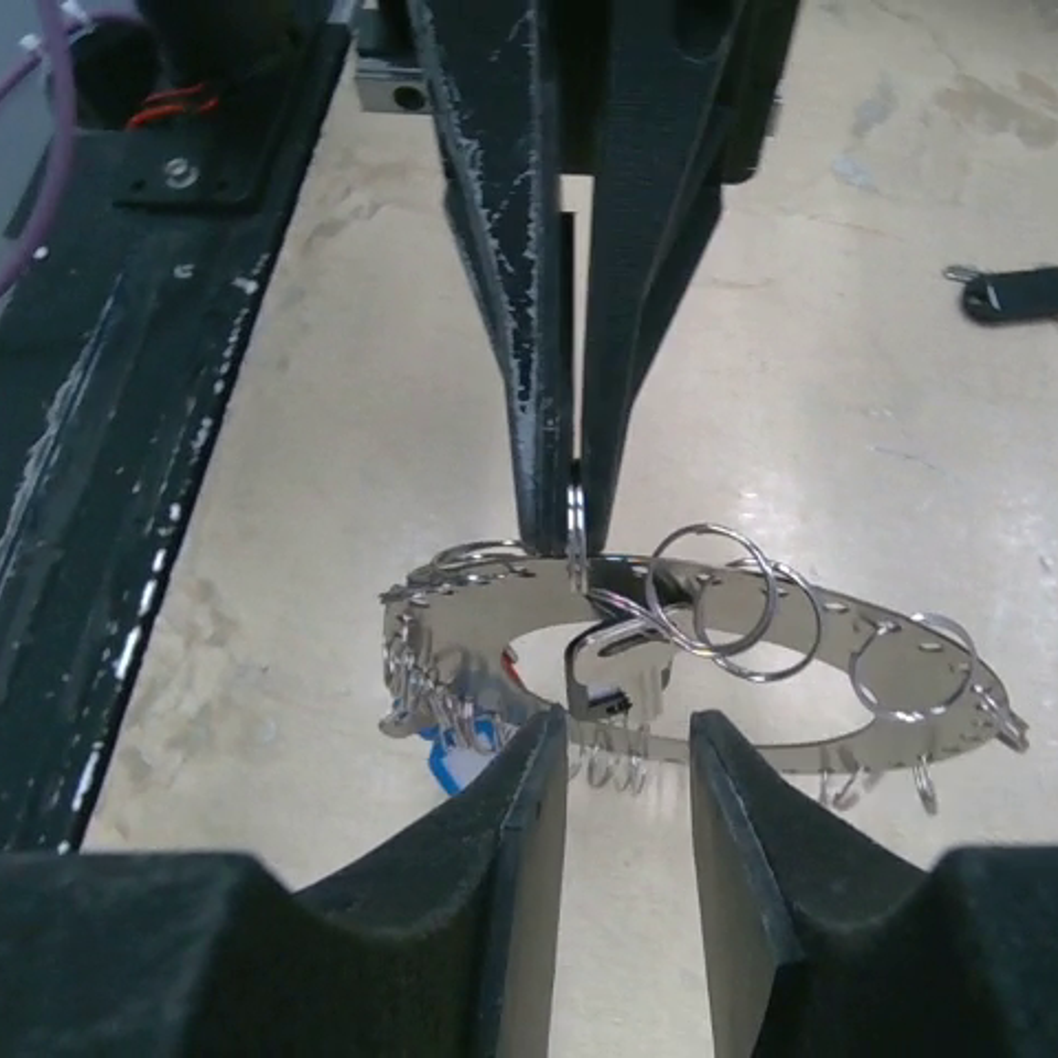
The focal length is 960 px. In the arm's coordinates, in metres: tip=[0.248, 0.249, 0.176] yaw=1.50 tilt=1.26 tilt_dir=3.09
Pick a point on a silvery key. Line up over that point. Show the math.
Silvery key: at (620, 662)
Going straight down, the gripper lands at: (672, 856)
Error right in the picture ≈ -0.003 m
Error up in the picture ≈ 0.014 m
Picture right, in the arm's axes = (cos(yaw), sin(yaw)) = (cos(1.50), sin(1.50)) = (0.071, 0.997)
Picture up, in the arm's axes = (-sin(yaw), cos(yaw)) = (-0.997, 0.071)
Move = error right · picture right + error up · picture up = -0.003 · (0.071, 0.997) + 0.014 · (-0.997, 0.071) = (-0.014, -0.002) m
Target = tip + move = (0.248, 0.249) + (-0.014, -0.002) = (0.234, 0.247) m
Length of the move = √((-0.014)² + (-0.002)²) = 0.014 m
Lined up to begin with (within 0.02 m)? 0.014 < 0.02, so yes
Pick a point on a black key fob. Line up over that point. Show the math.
Black key fob: at (1028, 292)
Going straight down, the gripper lands at: (672, 856)
Error right in the picture ≈ 0.144 m
Error up in the picture ≈ 0.207 m
Picture right, in the arm's axes = (cos(yaw), sin(yaw)) = (cos(1.50), sin(1.50)) = (0.071, 0.997)
Picture up, in the arm's axes = (-sin(yaw), cos(yaw)) = (-0.997, 0.071)
Move = error right · picture right + error up · picture up = 0.144 · (0.071, 0.997) + 0.207 · (-0.997, 0.071) = (-0.196, 0.158) m
Target = tip + move = (0.248, 0.249) + (-0.196, 0.158) = (0.052, 0.407) m
Length of the move = √((-0.196)² + 0.158²) = 0.252 m
Lined up to begin with (within 0.02 m)? 0.252 ≥ 0.02, so no
